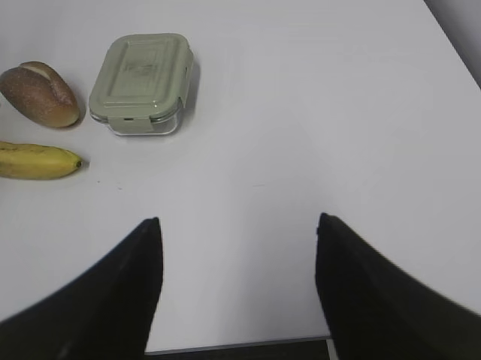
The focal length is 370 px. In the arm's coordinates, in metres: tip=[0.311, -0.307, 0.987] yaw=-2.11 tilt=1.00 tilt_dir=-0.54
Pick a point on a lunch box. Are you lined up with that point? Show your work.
Lunch box: pixel (140, 80)
Where the gripper would land if it went straight down: (233, 343)
Gap right in the picture: about -0.104 m
Gap up in the picture: about 0.266 m
Picture right, in the arm's axes = (cos(yaw), sin(yaw)) = (cos(-2.11), sin(-2.11)) = (-0.513, -0.858)
Picture up, in the arm's axes = (-sin(yaw), cos(yaw)) = (0.858, -0.513)
Move = gap right * picture right + gap up * picture up = -0.104 * (-0.513, -0.858) + 0.266 * (0.858, -0.513) = (0.282, -0.047) m
Target = tip + move = (0.311, -0.307) + (0.282, -0.047) = (0.593, -0.354) m
Distance to move = sqrt(0.282^2 + (-0.047)^2) = 0.286 m
Lined up (within 0.02 m)? 0.286 >= 0.02, so no
